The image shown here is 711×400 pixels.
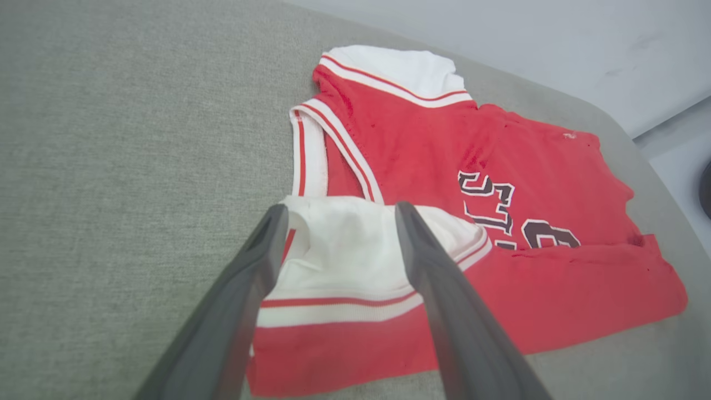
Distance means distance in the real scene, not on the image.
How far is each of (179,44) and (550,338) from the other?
0.378 m

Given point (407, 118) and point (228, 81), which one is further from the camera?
point (407, 118)

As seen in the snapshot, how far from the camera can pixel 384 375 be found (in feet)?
0.498

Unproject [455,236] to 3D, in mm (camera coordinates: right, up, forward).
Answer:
(67, -31, 181)

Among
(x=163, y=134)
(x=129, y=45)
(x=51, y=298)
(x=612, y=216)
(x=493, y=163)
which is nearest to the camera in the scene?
(x=51, y=298)

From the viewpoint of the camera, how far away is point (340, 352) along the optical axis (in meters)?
0.143

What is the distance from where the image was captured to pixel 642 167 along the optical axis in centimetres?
44.3

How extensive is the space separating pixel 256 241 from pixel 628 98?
113.8 cm

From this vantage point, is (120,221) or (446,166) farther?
(446,166)

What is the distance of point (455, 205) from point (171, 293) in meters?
0.198

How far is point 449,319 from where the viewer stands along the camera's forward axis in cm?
6.3

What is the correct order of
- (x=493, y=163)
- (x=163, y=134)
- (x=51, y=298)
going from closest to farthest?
(x=51, y=298)
(x=163, y=134)
(x=493, y=163)

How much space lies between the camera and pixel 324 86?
0.237 meters

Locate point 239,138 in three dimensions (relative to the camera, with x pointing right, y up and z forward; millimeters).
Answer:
(-81, 36, 193)

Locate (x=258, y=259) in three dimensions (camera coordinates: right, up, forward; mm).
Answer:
(-28, -20, 80)

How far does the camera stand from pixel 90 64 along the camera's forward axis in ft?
0.609

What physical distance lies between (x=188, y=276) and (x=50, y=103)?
14.6 cm

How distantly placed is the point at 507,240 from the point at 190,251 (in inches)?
9.19

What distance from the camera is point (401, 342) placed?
154 millimetres

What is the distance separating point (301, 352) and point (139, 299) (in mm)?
84

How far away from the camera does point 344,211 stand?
149 millimetres

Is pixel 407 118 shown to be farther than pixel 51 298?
Yes

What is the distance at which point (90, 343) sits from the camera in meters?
0.117
